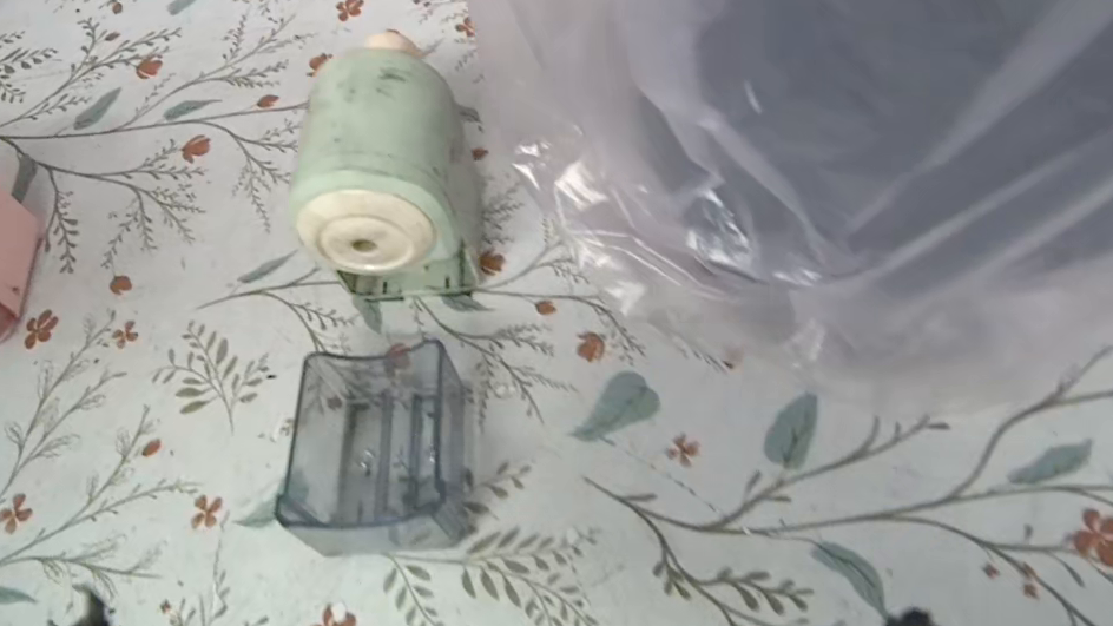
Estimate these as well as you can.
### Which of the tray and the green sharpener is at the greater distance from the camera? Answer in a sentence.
When the tray and the green sharpener are compared by camera distance, the farther is the tray.

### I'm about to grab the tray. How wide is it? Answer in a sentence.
The width of the tray is 75 mm.

